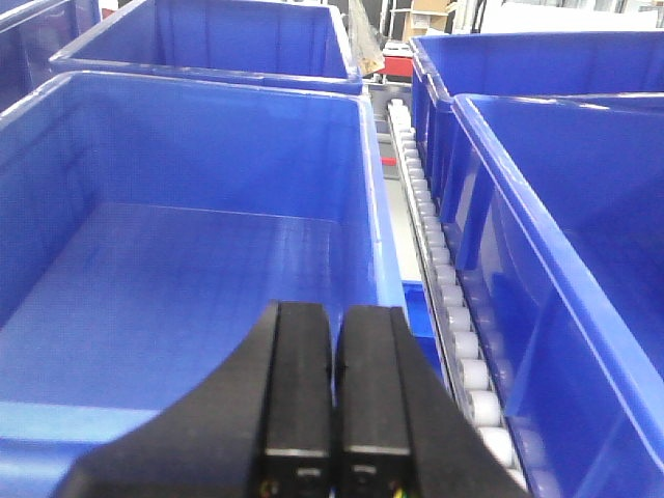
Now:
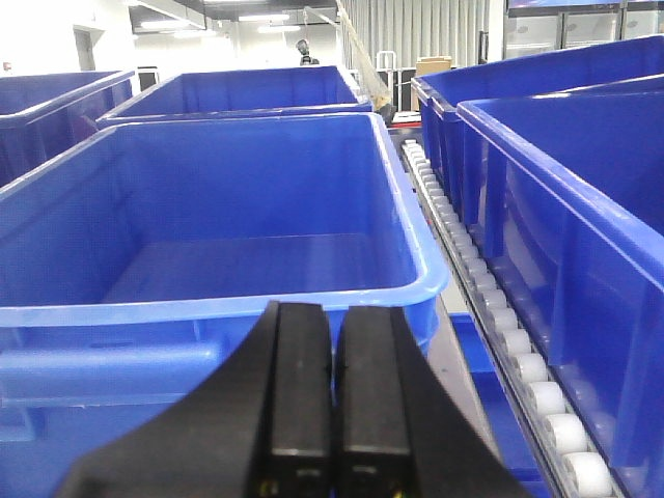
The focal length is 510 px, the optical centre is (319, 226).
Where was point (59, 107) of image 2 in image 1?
[11, 24]
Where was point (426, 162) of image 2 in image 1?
[411, 132]
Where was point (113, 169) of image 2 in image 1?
[65, 125]
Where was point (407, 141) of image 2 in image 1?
[393, 101]
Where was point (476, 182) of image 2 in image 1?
[460, 182]
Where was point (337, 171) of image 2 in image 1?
[316, 155]
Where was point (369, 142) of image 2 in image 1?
[355, 130]
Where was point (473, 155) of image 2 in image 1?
[462, 157]
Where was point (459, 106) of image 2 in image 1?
[455, 100]
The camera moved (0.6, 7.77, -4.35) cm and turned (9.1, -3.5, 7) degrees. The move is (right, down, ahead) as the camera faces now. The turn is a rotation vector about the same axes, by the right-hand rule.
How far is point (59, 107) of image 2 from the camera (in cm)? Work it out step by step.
In image 1: (11, 24)
Lens distortion: small
Without the rotation = (11, 24) rotated by (-9.1, 3.5, -7) degrees = (48, 151)
Disparity in y = 151 − 107 = 44 px
Pixels from centre = 151 − 226 = -75 px
Depth = (focal length × move down − pixels from centre × move ahead) / disparity = (510 × 7.77 − (-75) × (-4.35)) / 44 = (3962.7 − 326.25) / 44 = 3636.45 / 44 = 82.6 cm
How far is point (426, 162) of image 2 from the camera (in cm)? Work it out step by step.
In image 1: (411, 132)
Lens distortion: small
Without the rotation = (411, 132) rotated by (-9.1, 3.5, -7) degrees = (434, 201)
Disparity in y = 201 − 162 = 39 px
Pixels from centre = 201 − 226 = -25 px
Depth = (focal length × move down − pixels from centre × move ahead) / disparity = (510 × 7.77 − (-25) × (-4.35)) / 39 = (3962.7 − 108.75) / 39 = 3853.95 / 39 = 98.8 cm
